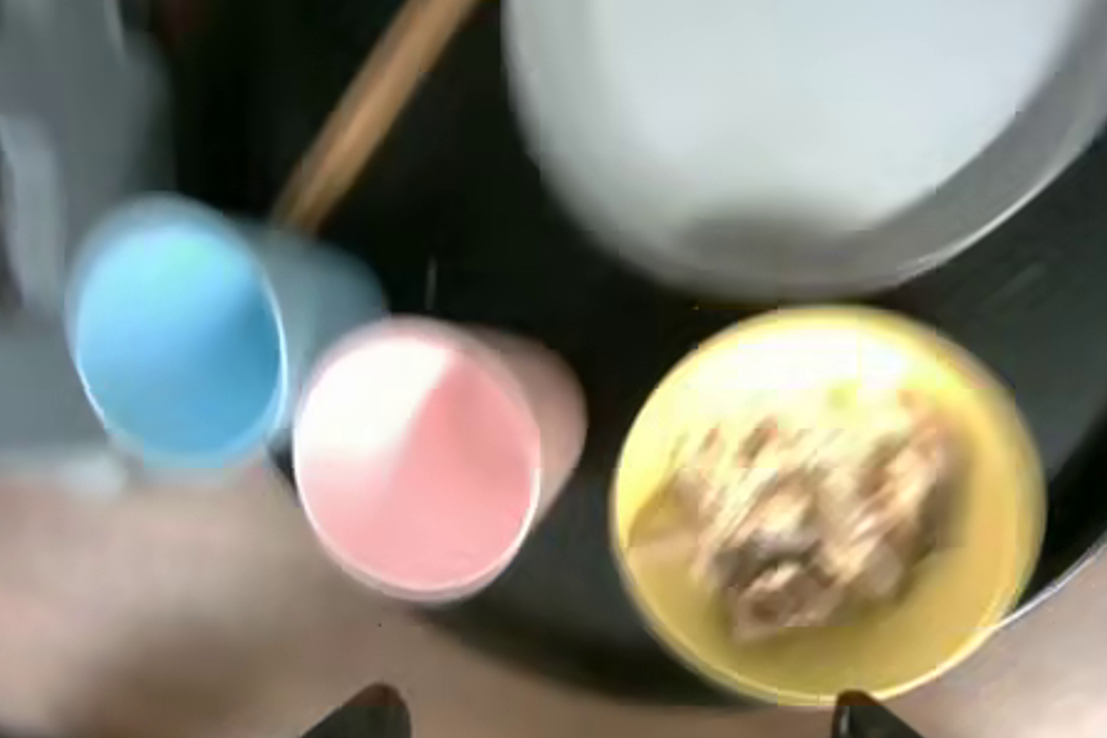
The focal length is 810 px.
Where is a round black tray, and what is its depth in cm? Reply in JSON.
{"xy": [1090, 300], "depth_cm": 25.5}
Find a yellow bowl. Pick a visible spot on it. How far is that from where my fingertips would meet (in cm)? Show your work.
Where the fingertips would meet: at (610, 731), depth ≈ 9.5 cm
Yellow bowl: at (803, 350), depth ≈ 26.0 cm
Ahead = object depth - fingertip depth = 26.0 - 9.5 = 16.5 cm
Right of the fingertips ≈ 6.2 cm
Down from the fingertips ≈ -6.3 cm
Total distance = √(ahead² + right² + down²) = √(16.5² + 6.2² + (-6.3)²) = 18.7 cm
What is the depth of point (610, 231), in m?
0.276
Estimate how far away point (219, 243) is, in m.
0.251
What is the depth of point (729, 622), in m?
0.270
